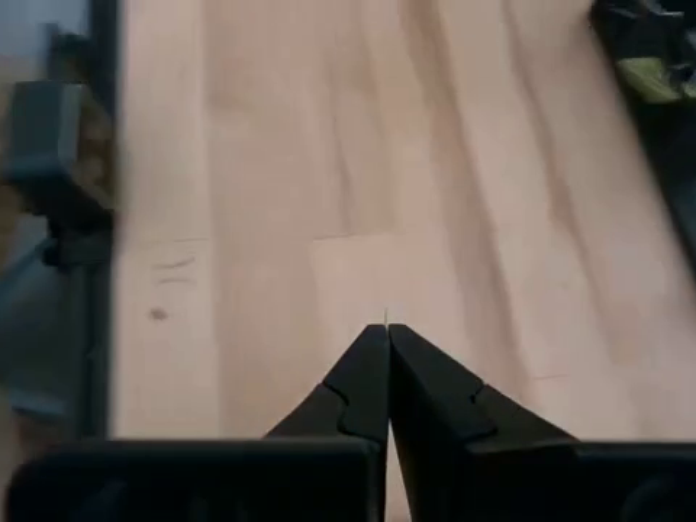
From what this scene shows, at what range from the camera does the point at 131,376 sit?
20.0 centimetres

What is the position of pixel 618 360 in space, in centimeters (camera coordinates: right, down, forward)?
(13.1, 4.8, 22.7)

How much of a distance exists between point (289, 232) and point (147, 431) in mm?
108

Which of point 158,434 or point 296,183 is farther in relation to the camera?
point 296,183

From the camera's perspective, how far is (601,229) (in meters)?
0.248

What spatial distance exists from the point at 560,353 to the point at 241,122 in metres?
0.198

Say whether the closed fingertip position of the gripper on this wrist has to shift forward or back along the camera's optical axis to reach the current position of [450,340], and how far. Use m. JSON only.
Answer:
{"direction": "forward", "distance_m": 0.112}

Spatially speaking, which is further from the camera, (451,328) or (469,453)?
(451,328)

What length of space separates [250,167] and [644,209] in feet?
0.698

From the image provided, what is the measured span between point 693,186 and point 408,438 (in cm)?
26.1

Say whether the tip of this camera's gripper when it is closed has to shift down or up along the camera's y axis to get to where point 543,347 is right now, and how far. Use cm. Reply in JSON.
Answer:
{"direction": "down", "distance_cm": 2.2}

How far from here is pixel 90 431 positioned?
191mm

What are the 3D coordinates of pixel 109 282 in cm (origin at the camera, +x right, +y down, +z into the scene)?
(-11.0, 1.0, 21.2)

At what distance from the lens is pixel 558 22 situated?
29.0cm

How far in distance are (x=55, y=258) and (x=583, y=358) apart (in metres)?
0.255

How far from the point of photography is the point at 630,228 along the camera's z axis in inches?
9.85

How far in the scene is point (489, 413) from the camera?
0.207 ft

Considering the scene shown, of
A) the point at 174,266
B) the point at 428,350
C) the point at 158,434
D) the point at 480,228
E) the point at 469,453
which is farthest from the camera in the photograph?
the point at 480,228

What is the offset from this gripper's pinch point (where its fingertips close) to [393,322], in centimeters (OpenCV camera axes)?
(1.3, 1.0, 11.1)

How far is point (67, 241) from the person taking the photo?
21.4cm

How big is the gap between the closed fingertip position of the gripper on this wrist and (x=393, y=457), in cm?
11.4

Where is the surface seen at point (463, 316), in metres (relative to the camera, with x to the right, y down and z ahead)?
(0.055, 0.027, 0.225)

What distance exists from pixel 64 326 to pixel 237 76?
0.154 metres

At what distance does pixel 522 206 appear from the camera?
0.811ft

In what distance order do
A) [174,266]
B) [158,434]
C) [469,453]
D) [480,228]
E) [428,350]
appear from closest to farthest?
[469,453] → [428,350] → [158,434] → [174,266] → [480,228]

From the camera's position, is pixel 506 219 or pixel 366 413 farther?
pixel 506 219

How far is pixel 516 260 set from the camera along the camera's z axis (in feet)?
0.779
